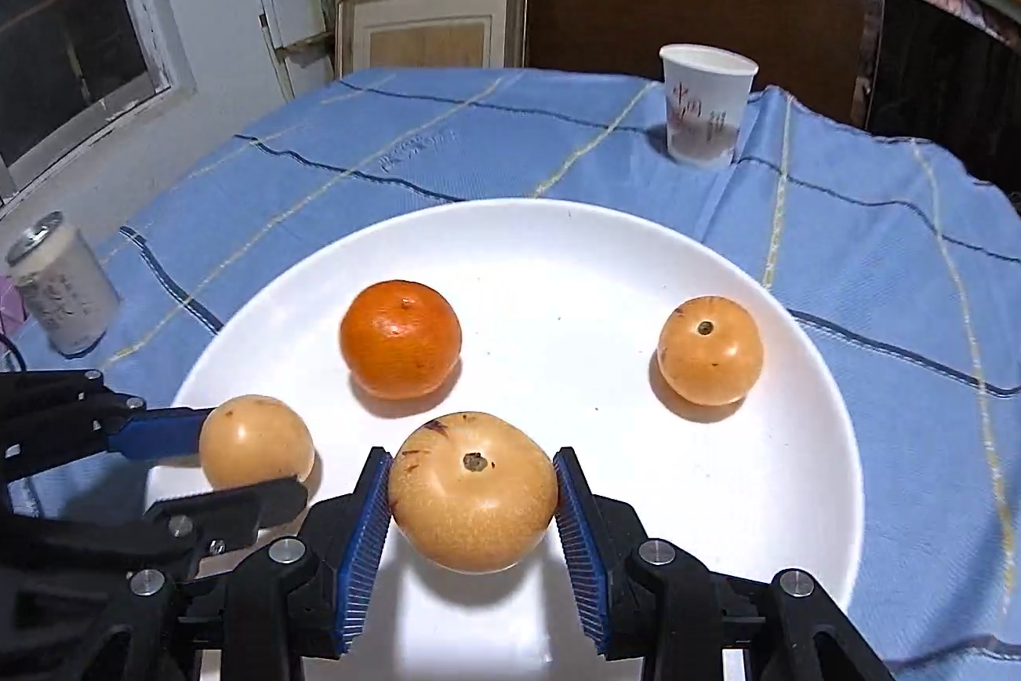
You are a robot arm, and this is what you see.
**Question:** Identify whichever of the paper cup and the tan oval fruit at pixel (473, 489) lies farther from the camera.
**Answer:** Probably the paper cup.

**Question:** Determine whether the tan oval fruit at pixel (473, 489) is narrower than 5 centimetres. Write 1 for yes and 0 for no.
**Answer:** 1

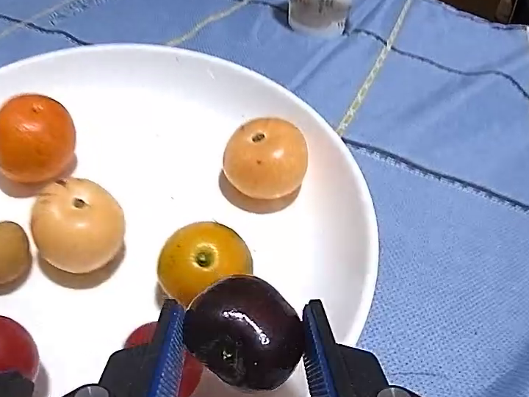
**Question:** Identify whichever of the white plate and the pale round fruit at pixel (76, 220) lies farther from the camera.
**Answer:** Probably the white plate.

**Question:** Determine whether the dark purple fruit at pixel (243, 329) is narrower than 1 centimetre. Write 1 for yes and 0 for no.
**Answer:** 0

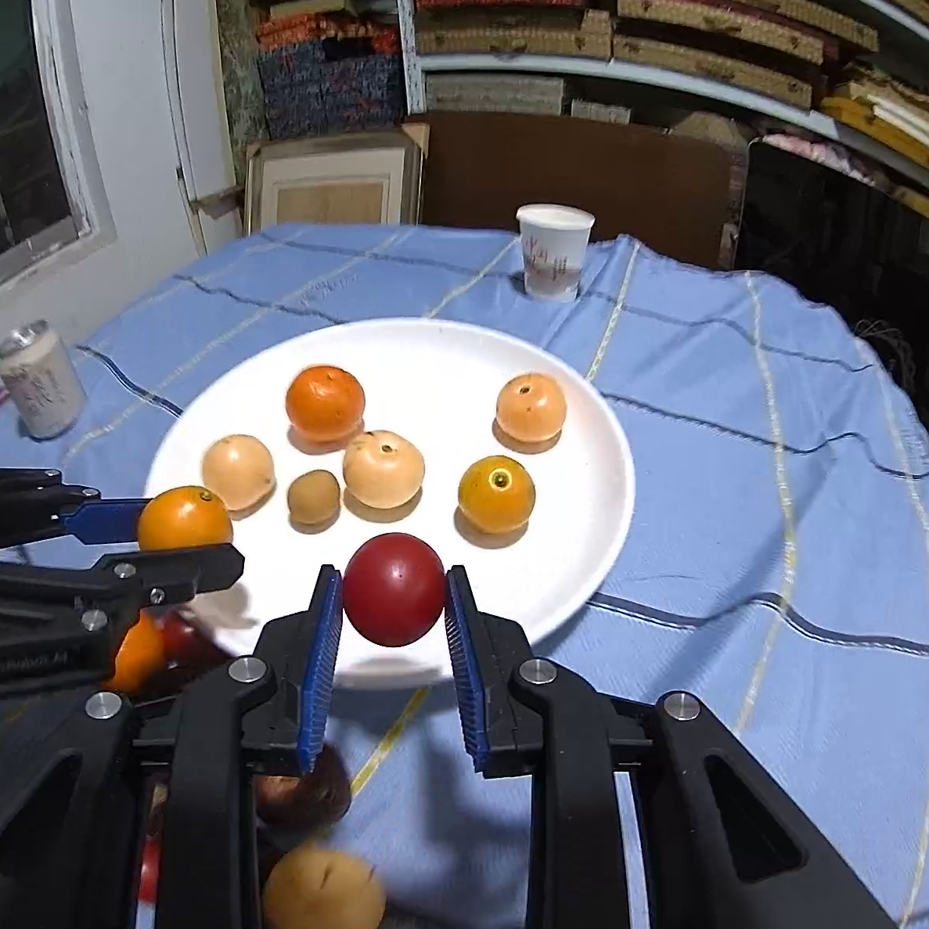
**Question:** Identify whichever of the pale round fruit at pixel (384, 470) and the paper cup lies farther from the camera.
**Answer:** Probably the paper cup.

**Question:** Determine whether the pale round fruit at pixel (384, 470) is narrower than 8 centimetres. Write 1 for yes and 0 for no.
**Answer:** 1

